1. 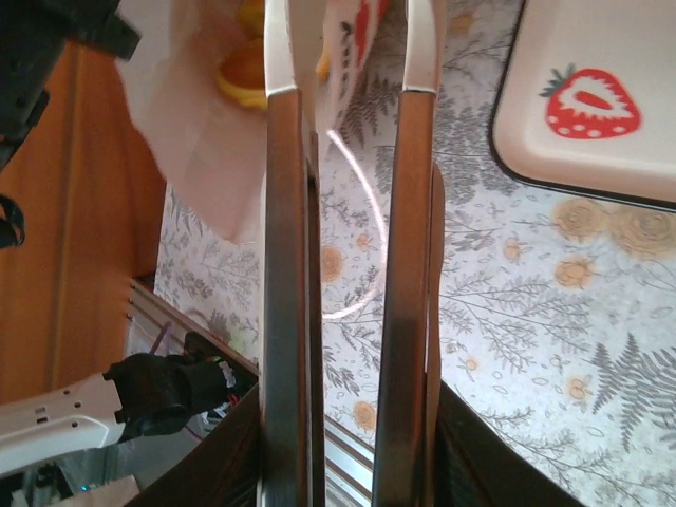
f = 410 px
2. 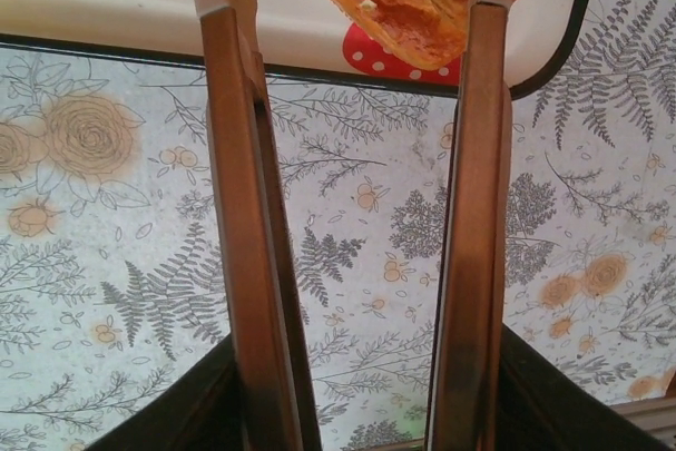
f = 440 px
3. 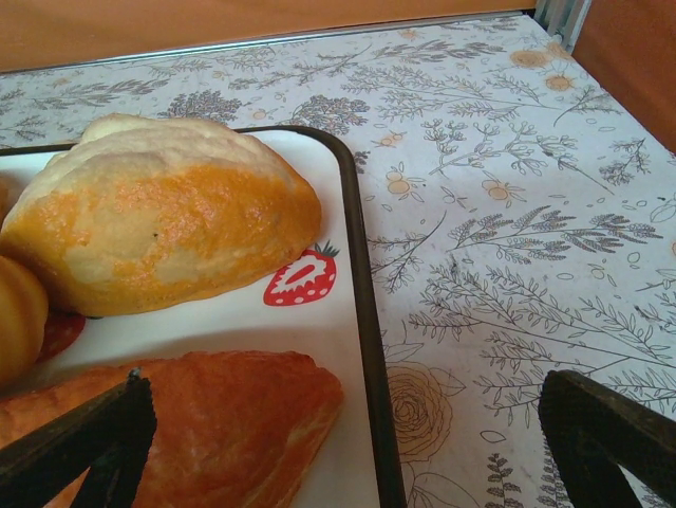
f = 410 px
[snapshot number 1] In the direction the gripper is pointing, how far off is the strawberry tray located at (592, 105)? About 22.1 centimeters along the axis.
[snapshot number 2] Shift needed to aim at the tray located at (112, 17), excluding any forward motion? Move 11.5 centimeters to the left and 5.3 centimeters up.
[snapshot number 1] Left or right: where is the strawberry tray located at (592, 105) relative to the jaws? Confirmed: right.
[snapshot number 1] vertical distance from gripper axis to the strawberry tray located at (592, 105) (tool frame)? A correction of 3.9 centimeters up.
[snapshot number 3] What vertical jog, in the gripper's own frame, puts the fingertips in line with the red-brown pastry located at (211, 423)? Move 2.8 centimeters down.
